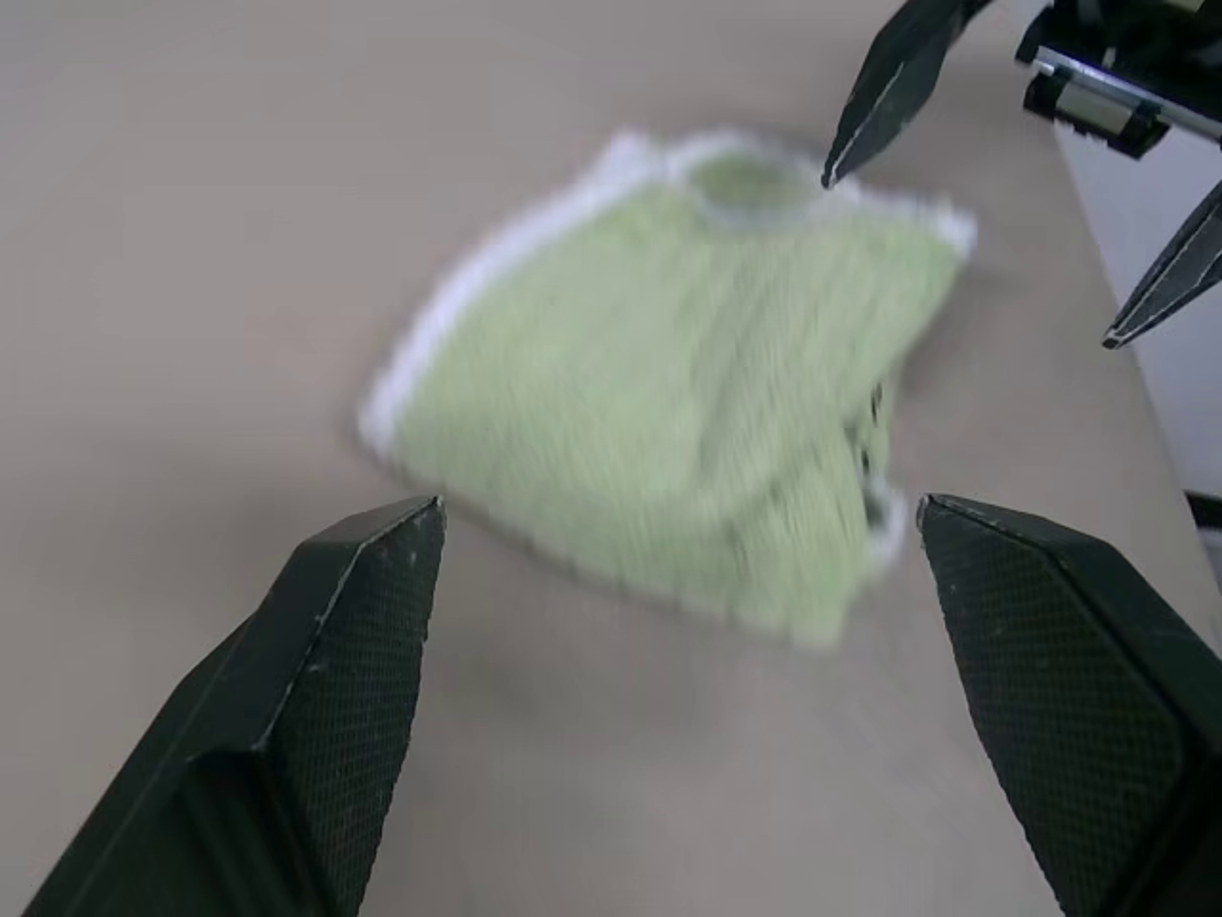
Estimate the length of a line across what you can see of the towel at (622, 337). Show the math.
Real span ≈ 13.9 cm
Edge pixels: (448, 276), (889, 431)
Apparent span = √((889 − 448)² + (431 − 276)²) = 467 px
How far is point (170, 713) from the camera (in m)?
0.06
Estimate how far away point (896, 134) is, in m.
0.20
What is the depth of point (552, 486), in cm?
18.5
